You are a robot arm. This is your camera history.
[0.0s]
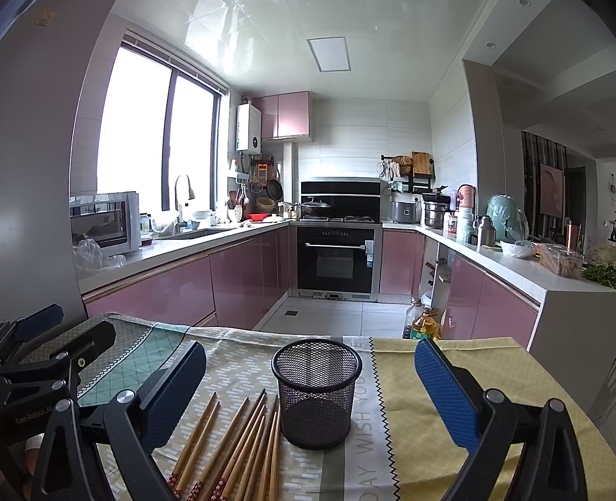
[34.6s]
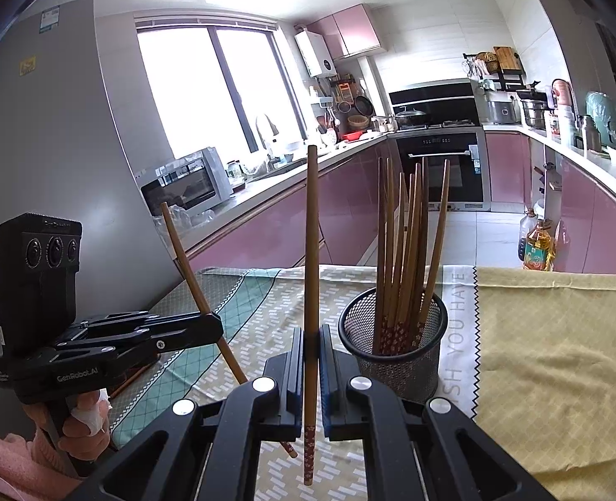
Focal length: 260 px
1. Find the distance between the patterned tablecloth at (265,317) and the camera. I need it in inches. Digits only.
15.6
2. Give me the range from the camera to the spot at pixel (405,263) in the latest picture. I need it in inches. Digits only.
8.2
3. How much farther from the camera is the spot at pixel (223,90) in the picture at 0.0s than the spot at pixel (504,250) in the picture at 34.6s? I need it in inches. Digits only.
28.1
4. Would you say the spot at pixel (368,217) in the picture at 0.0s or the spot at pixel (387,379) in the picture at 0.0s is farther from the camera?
spot at pixel (368,217) in the picture at 0.0s
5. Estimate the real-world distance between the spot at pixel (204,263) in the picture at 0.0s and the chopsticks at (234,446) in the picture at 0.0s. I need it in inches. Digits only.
41.5
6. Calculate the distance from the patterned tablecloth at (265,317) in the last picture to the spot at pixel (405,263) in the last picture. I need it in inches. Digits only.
10.2
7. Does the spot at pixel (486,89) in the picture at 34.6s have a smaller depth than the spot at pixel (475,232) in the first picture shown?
No.
